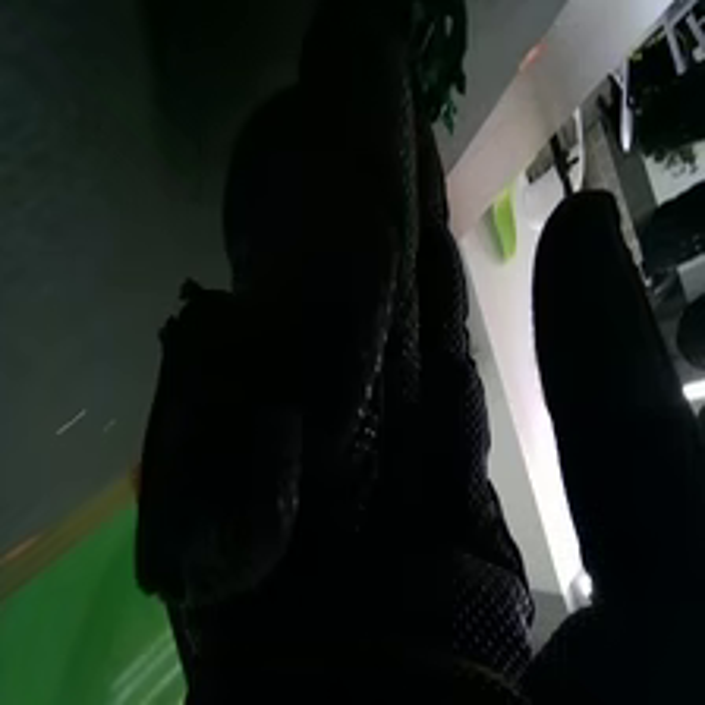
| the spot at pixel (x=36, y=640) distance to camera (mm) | 992 |
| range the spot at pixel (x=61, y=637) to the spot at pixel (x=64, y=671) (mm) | 54 |
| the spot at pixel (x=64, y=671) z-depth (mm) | 1002 |
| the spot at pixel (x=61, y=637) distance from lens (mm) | 1010 |
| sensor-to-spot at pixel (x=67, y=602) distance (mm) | 1024 |
